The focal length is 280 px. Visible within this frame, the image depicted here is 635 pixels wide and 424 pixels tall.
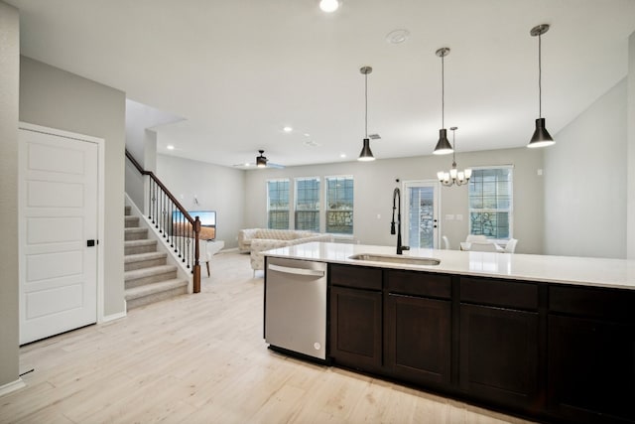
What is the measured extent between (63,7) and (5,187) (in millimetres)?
1404

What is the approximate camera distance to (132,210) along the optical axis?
16.7 feet

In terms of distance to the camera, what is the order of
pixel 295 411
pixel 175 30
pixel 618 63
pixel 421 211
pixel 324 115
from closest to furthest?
1. pixel 295 411
2. pixel 175 30
3. pixel 618 63
4. pixel 324 115
5. pixel 421 211

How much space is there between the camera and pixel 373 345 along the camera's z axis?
87.5 inches

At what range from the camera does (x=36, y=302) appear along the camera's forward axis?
9.02 ft

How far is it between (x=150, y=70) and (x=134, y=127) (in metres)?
2.91

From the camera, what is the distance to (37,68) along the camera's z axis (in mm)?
2752

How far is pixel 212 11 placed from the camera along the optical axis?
81.2 inches

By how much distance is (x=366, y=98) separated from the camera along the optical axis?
361cm

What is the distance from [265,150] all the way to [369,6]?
199 inches

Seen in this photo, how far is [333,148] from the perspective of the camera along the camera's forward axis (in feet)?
21.6

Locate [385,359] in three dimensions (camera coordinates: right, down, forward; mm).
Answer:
(535, 1164, 2176)

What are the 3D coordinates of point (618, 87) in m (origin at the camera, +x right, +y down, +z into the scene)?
(3.43, -1.41, 3.15)

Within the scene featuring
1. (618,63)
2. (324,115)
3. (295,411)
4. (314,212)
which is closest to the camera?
(295,411)

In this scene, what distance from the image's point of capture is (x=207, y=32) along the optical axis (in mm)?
2309

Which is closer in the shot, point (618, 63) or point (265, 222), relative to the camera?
point (618, 63)

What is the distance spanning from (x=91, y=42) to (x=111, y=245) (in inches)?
85.6

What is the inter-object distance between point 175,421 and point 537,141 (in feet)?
11.1

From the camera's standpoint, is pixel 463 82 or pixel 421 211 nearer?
pixel 463 82

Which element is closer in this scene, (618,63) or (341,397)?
(341,397)

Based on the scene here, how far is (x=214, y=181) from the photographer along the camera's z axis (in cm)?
871

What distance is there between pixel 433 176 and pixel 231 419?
6.85 m

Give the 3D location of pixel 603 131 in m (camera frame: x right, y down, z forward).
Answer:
(3.61, -1.01, 3.48)
